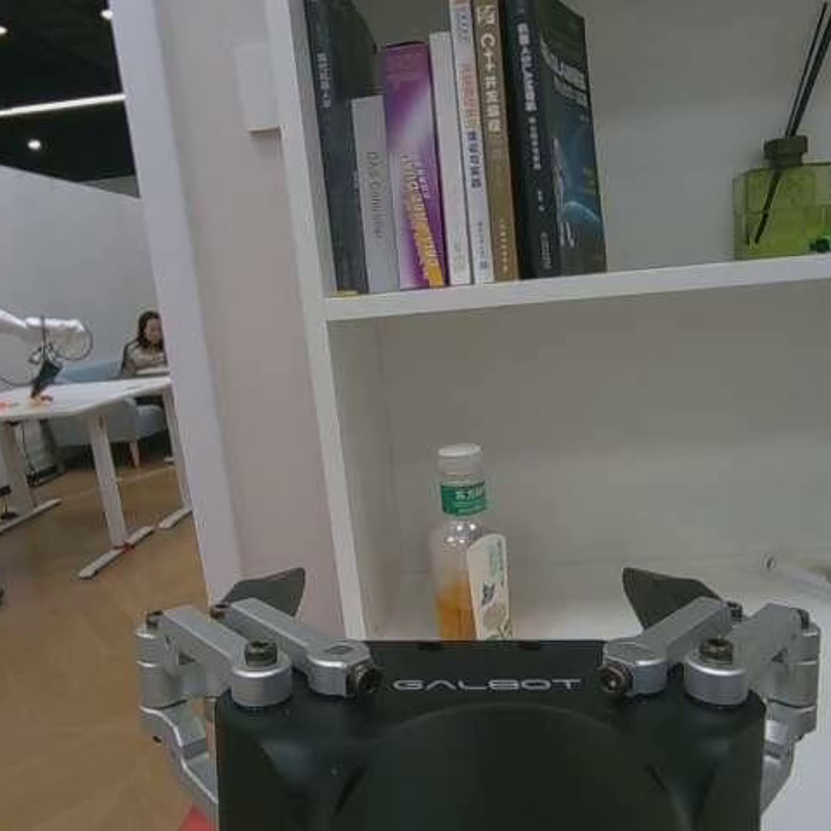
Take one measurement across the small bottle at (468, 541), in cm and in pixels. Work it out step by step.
Actual span ≈ 6.8 cm
Edge pixels: (431, 544), (503, 540)
Span in the image = √((503 − 431)² + (544 − 540)²) = 72 px
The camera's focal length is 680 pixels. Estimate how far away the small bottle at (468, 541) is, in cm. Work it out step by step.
Distance = focal length × actual span ÷ span in the image = 680 × 6.8 ÷ 72 = 64.2 cm
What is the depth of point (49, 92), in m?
4.881
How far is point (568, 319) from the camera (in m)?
0.772
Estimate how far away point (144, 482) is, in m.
4.507
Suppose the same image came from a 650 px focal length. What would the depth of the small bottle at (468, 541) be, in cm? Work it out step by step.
Distance = focal length × actual span ÷ span in the image = 650 × 6.8 ÷ 72 = 61.4 cm
